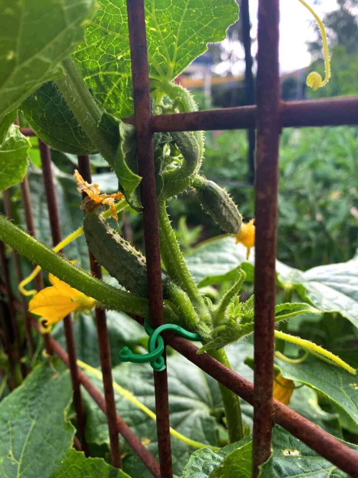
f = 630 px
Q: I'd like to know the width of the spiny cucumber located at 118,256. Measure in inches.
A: That'd be about 0.7 in.
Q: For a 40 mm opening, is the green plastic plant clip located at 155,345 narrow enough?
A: yes
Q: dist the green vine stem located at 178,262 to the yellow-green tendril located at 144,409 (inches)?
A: Close to 5.5 in.
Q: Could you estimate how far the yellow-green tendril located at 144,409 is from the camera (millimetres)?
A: Close to 417 mm.
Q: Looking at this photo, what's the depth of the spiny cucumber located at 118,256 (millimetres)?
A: The camera is 316 mm from the spiny cucumber located at 118,256.
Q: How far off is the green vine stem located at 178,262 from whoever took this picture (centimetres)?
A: Looks like 32.2 cm.
